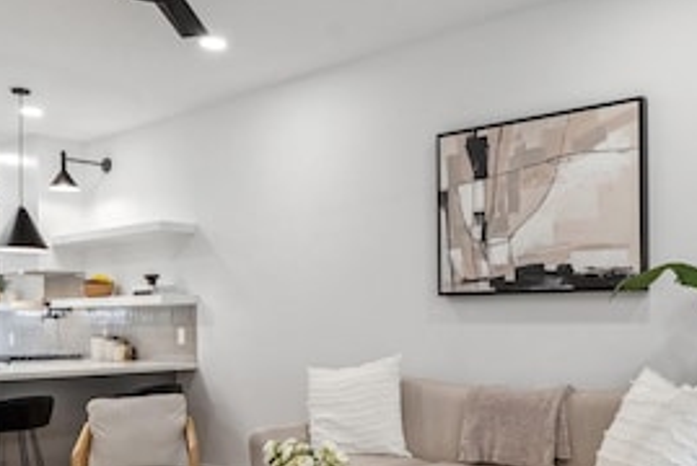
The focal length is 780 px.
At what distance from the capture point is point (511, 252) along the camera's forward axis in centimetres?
410

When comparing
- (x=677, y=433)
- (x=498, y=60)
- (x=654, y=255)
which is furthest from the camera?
(x=498, y=60)

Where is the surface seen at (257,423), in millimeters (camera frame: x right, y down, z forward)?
(-622, 1356, 5512)

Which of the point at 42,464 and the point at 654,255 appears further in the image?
the point at 42,464

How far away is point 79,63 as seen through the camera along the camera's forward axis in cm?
521

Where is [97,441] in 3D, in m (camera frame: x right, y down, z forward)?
(-1.26, 1.08, 4.06)

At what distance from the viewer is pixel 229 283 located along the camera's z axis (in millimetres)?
5825

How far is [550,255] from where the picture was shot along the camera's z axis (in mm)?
3937

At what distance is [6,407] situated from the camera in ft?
15.7

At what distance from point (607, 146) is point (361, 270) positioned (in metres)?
1.78

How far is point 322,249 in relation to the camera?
5.18 metres

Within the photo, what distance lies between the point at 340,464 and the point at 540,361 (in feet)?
5.15

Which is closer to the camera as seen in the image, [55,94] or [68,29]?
[68,29]

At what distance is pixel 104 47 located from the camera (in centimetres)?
493

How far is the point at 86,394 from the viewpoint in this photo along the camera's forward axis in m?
5.74

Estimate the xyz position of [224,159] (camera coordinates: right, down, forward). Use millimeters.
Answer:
(-869, -507, 5951)

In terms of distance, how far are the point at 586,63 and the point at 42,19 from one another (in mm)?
2855

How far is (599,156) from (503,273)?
786 millimetres

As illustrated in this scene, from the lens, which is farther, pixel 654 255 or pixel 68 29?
pixel 68 29

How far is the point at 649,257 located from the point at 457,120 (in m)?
1.41

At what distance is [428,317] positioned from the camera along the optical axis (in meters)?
4.52

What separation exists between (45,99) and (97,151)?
120 cm

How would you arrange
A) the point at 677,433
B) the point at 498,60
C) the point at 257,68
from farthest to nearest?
the point at 257,68 > the point at 498,60 > the point at 677,433
